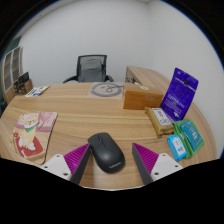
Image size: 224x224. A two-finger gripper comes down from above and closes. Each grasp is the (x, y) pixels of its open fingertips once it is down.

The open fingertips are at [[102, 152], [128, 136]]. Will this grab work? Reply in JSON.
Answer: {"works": false, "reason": "finger_hits_object"}

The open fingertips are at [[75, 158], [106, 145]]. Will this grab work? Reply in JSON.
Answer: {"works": false, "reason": "finger_hits_object"}

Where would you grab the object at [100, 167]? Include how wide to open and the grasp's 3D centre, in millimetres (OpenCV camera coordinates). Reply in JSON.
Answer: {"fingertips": [[89, 160], [120, 146]], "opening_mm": 78, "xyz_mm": [-15, 93, 178]}

